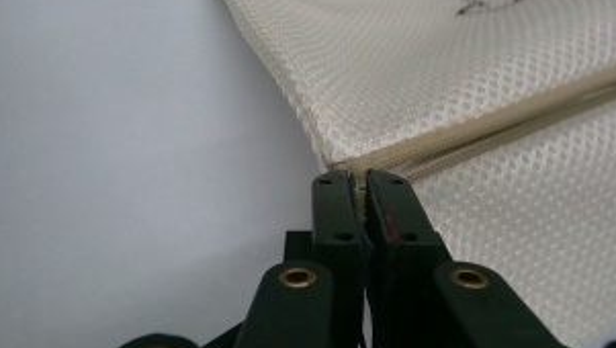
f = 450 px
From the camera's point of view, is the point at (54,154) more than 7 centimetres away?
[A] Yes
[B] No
[A]
